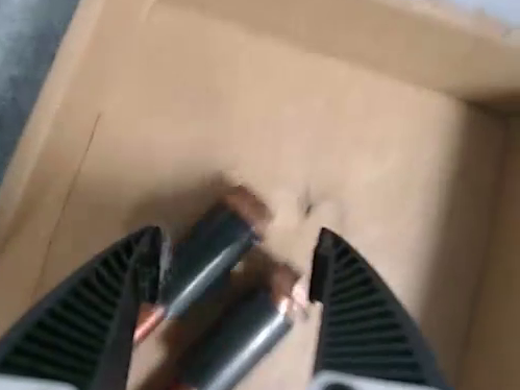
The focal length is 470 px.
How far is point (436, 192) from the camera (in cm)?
16.3
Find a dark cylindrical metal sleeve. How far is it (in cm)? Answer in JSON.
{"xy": [245, 335], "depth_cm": 13.5}
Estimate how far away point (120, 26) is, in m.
0.145
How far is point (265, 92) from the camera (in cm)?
16.4
